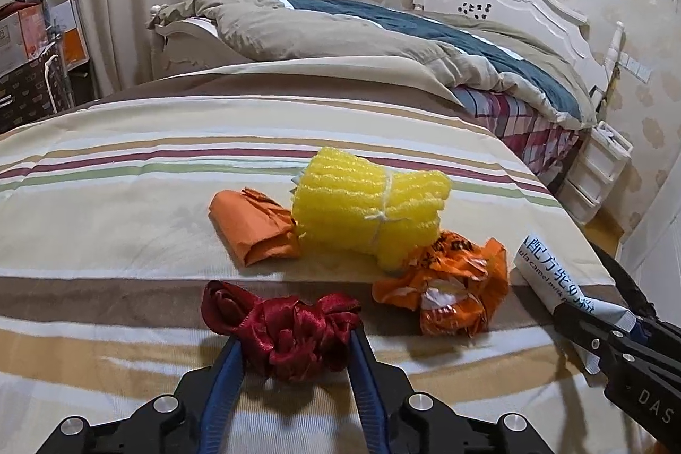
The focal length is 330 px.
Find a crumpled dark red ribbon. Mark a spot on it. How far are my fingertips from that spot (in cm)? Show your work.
Where the fingertips would meet: at (292, 345), depth: about 13.1 cm
Crumpled dark red ribbon: at (286, 330), depth: about 11.5 cm
Forward = object depth - fingertip depth = 11.5 - 13.1 = -1.6 cm
Right of the fingertips: about -0.2 cm
Down from the fingertips: about -1.0 cm
Distance = sqrt(forward^2 + right^2 + down^2) = sqrt((-1.6)^2 + (-0.2)^2 + (-1.0)^2) = 1.9 cm
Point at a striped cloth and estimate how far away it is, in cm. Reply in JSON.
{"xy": [52, 234], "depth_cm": 16.8}
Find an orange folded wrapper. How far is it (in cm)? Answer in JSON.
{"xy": [254, 229], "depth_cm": 15.9}
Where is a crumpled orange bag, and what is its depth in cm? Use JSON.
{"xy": [445, 287], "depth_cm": 12.5}
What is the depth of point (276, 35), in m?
0.478
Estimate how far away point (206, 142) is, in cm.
24.2
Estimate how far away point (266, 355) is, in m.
0.111
